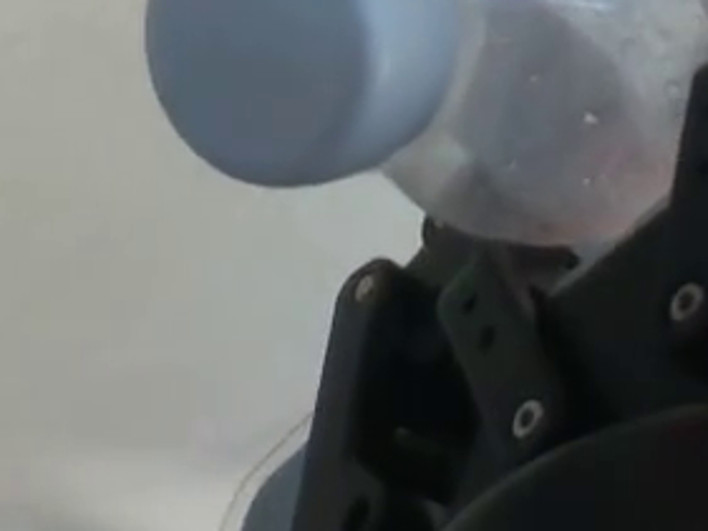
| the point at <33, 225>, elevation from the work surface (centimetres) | 0.0 |
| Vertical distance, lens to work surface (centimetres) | 28.4 |
